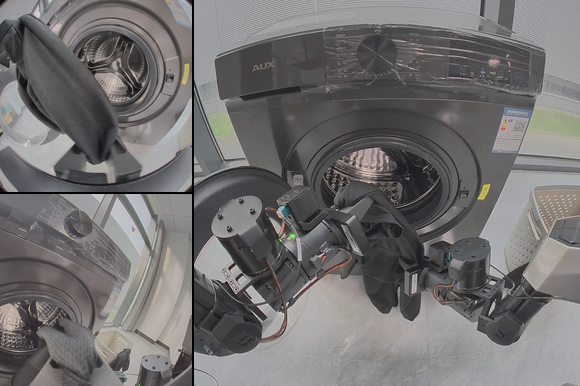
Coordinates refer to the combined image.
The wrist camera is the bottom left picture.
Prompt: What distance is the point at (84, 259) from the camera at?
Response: 21.3 cm

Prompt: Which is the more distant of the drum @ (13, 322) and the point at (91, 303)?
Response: the drum @ (13, 322)

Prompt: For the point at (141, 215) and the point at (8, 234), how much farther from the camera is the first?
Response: 131.8 cm

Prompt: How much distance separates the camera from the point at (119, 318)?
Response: 200.4 cm

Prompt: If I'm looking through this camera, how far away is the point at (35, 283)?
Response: 16.7 cm

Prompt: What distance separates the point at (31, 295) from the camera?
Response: 16.2 cm

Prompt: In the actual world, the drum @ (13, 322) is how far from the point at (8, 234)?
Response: 51.1 cm

